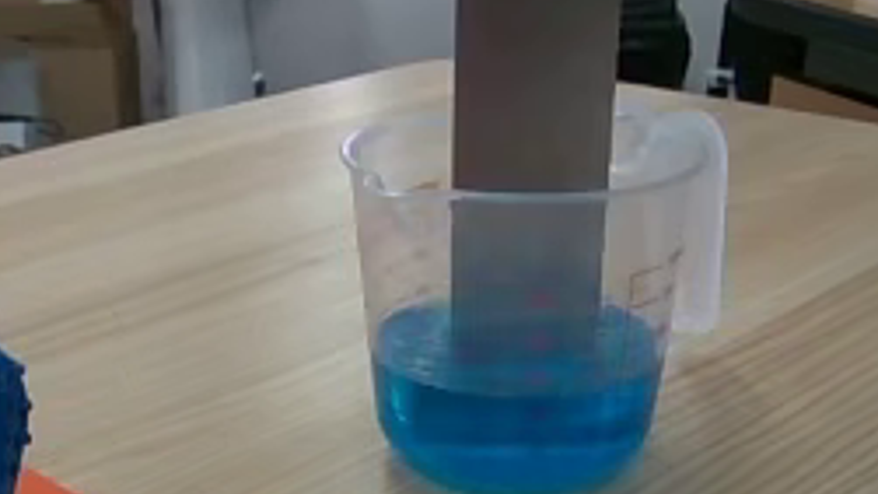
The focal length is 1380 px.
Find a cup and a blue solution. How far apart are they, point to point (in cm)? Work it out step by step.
Cup: at (526, 313), depth: about 33.3 cm
Blue solution: at (501, 411), depth: about 34.9 cm
Offset in the image plane: about 2.4 cm
Depth offset = 34.9 - 33.3 = 1.6 cm
Distance = sqrt(offset in the image plane^2 + depth offset^2) = sqrt(2.4^2 + 1.6^2) = 2.9 cm
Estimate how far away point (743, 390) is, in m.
0.43
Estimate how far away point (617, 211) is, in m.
0.32
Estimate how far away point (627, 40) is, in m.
2.50
